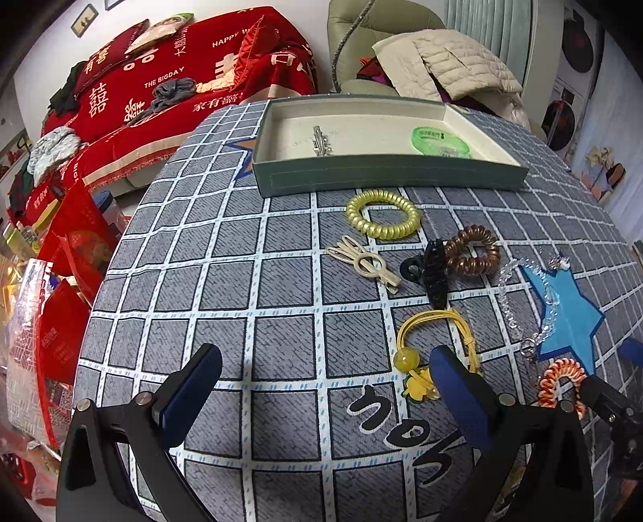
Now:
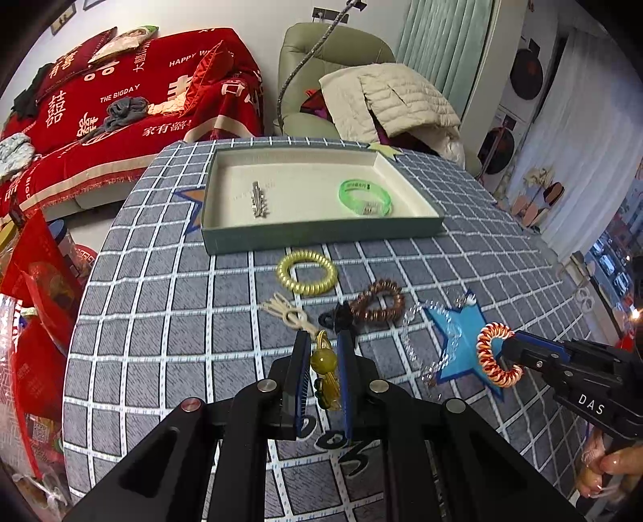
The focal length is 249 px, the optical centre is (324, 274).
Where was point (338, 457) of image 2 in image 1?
[414, 458]
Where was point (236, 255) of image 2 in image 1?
[295, 197]
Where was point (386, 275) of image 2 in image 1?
[475, 223]
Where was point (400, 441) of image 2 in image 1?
on the gripper
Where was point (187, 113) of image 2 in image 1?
[238, 87]
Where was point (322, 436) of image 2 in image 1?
[397, 427]
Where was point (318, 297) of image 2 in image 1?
[398, 243]
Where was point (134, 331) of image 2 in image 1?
[164, 283]
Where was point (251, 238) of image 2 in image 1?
[315, 174]
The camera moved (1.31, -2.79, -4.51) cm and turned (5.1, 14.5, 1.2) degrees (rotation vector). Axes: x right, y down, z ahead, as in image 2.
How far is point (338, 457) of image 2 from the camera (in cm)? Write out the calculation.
In image 1: (414, 458)
Lens distortion: too large to triangulate
Depth ≈ 13.7 cm
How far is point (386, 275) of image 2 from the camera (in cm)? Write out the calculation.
In image 1: (475, 223)
Lens distortion: too large to triangulate
Depth ≈ 25.5 cm
